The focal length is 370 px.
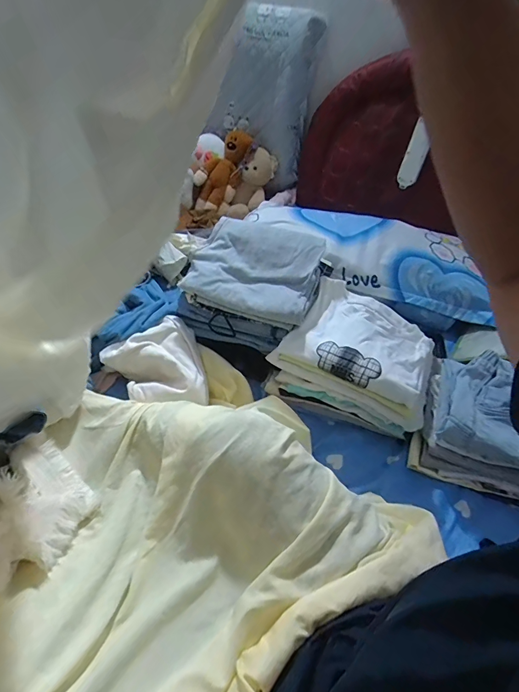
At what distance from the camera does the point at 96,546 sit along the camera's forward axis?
0.500 m

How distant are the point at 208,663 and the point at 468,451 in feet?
1.656

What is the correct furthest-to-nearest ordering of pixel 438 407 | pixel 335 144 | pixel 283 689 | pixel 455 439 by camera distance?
pixel 335 144
pixel 438 407
pixel 455 439
pixel 283 689

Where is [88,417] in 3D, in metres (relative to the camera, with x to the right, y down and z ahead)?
(-0.299, 0.125, 0.648)

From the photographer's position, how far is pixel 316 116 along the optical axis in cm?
122.0

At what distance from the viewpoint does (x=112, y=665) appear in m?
0.376

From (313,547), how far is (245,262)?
0.528 metres

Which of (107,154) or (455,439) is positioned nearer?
(107,154)

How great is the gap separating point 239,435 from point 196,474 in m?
0.085

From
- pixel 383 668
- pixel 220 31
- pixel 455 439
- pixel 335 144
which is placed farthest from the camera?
pixel 335 144

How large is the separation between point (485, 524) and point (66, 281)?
72.5 cm

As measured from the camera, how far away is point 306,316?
2.376 feet

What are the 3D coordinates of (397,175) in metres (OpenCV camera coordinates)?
(0.411, -0.506, 1.099)

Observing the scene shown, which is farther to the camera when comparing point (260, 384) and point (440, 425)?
point (260, 384)

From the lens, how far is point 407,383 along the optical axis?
2.126 ft

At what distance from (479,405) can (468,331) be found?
313 millimetres

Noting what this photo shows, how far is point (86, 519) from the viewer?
20.88 inches

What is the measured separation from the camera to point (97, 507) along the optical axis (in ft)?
1.796

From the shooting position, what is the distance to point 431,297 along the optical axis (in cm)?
93.4

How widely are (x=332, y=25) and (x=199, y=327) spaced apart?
3.331 ft

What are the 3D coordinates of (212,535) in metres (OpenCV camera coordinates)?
(-0.063, 0.256, 0.500)

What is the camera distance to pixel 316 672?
0.359 meters
